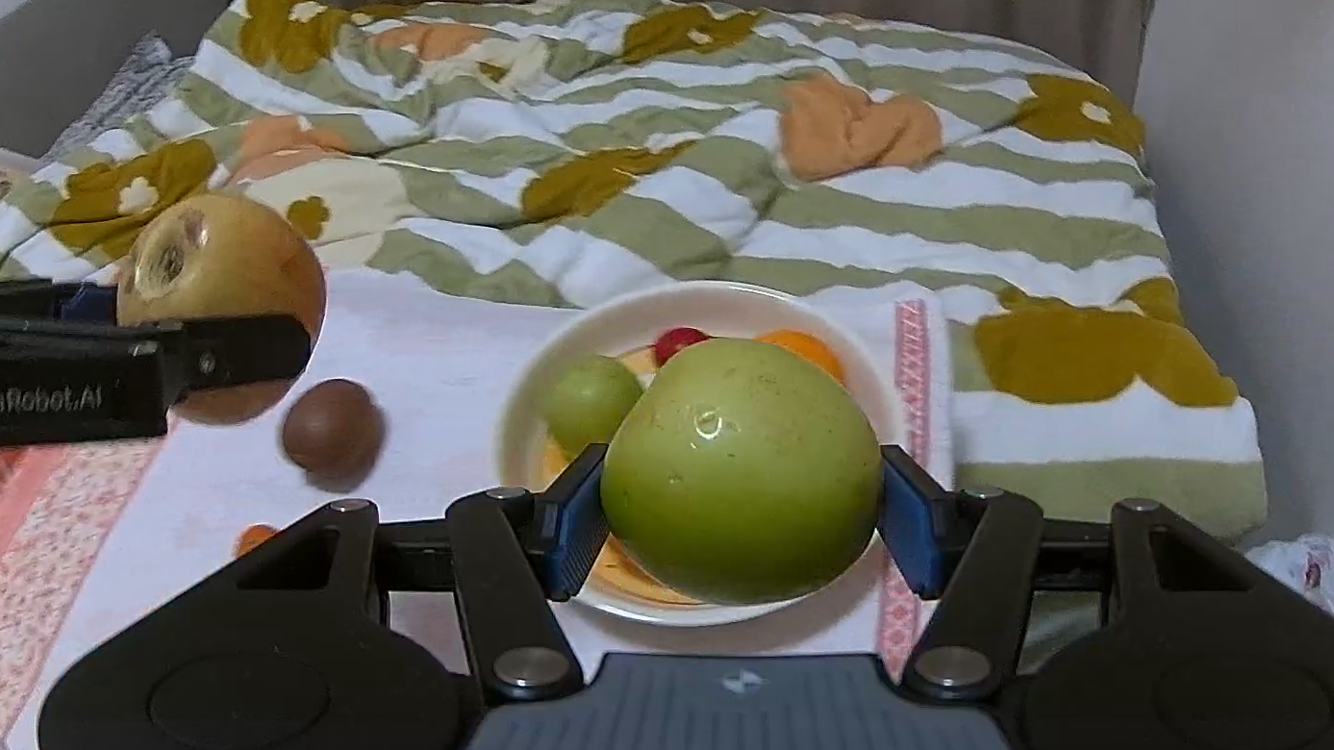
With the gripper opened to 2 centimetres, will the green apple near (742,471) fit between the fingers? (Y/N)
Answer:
N
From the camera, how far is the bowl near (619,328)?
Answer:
39.6 centimetres
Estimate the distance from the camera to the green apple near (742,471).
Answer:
10.9 centimetres
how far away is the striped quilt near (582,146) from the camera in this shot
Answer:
93.6 centimetres
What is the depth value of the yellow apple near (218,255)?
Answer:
15.9 centimetres
